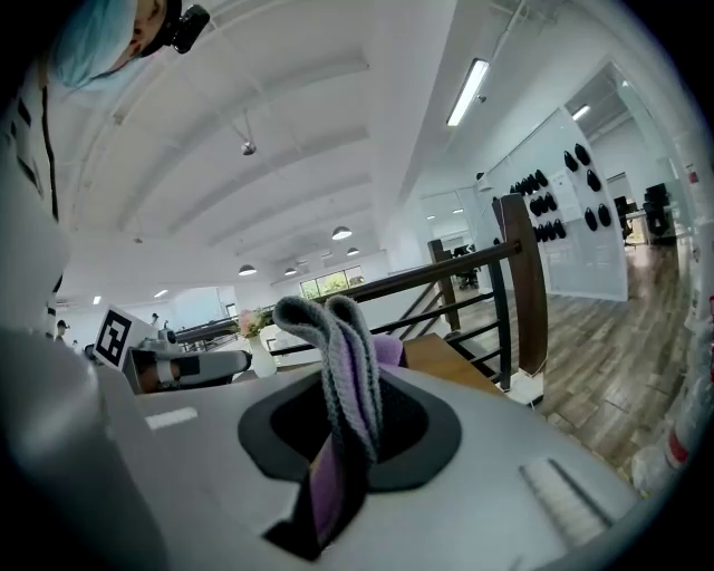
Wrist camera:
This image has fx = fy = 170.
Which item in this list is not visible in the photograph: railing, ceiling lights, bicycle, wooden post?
Bicycle.

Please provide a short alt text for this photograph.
A wide-angle view shows a grey and purple cloth held upright above a pale surface in a bright, white indoor space.

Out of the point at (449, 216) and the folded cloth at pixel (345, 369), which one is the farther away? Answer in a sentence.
The point at (449, 216) is further away.

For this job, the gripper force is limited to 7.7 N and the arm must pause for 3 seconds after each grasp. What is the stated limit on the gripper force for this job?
The gripper force is limited to 7.7 N.

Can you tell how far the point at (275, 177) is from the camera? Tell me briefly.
Approximately 355 centimetres.

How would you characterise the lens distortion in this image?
Strong fisheye distortion with dark corners.

